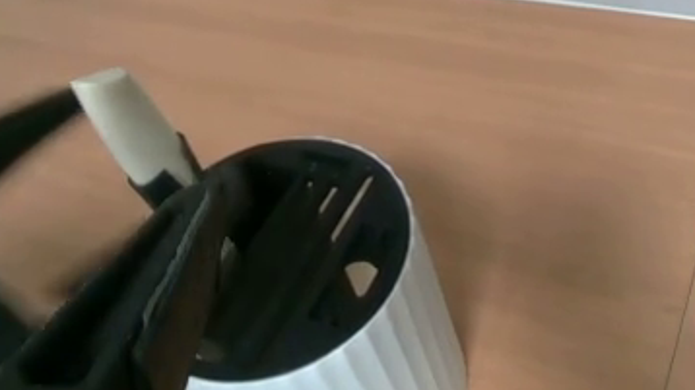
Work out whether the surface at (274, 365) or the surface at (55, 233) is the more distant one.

surface at (55, 233)

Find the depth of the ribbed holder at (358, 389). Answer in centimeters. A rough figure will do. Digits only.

31

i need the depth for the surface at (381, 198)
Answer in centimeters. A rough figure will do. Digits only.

35

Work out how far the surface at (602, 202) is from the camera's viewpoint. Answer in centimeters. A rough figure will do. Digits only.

49

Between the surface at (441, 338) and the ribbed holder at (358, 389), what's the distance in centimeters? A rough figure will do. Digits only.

8

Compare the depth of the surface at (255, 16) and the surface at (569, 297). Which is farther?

surface at (255, 16)

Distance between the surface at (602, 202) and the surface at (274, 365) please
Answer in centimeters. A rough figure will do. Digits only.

32

